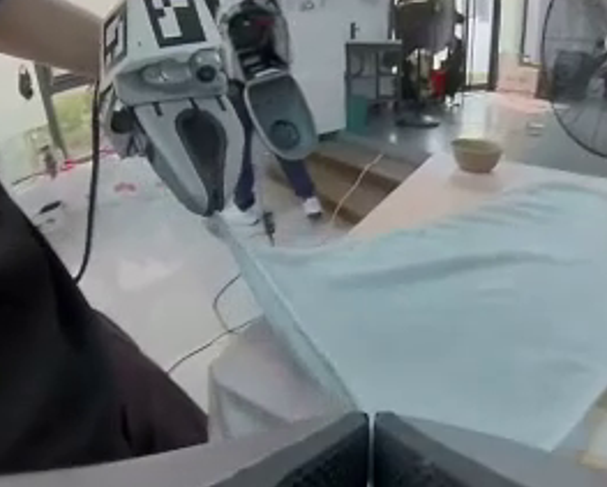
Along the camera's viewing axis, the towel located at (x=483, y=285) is thirteen inches out.
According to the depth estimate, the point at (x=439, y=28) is one hundred twenty-nine inches from the camera.
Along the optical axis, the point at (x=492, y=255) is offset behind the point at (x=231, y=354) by two inches.
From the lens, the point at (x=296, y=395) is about eleven inches away.
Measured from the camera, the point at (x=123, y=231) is ninety-seven inches away.
